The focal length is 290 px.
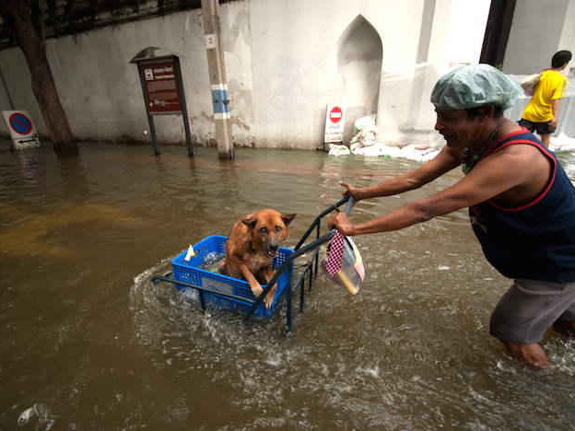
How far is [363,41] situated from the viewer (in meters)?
10.4

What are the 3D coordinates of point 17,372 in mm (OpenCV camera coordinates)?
(-1945, 1134, 2049)

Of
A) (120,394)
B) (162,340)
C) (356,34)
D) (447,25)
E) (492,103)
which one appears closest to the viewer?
(492,103)

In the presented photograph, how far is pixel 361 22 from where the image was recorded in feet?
32.2

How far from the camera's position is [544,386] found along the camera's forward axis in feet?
6.56

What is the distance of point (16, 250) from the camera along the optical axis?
3.76 metres

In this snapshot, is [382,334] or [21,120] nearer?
[382,334]

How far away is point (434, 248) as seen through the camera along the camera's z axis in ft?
12.9

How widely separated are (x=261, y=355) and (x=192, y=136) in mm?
12186

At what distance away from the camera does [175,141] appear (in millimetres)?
13183

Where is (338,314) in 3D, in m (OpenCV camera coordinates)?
(0.47, 0.92, 2.72)

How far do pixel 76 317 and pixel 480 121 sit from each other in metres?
3.47

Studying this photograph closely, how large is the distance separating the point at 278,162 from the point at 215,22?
4234mm

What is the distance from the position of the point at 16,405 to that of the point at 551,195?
347 cm

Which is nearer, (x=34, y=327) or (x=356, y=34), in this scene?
(x=34, y=327)

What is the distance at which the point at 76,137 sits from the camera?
50.8ft

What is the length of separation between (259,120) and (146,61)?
4309mm

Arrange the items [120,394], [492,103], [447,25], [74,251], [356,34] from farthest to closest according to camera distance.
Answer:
[356,34]
[447,25]
[74,251]
[120,394]
[492,103]

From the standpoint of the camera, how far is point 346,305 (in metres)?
2.84

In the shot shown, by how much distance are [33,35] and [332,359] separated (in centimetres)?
1430

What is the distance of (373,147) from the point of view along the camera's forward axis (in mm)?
9924

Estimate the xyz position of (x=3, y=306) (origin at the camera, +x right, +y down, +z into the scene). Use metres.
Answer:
(-2.72, 0.87, 2.71)

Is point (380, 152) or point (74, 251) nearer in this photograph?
point (74, 251)
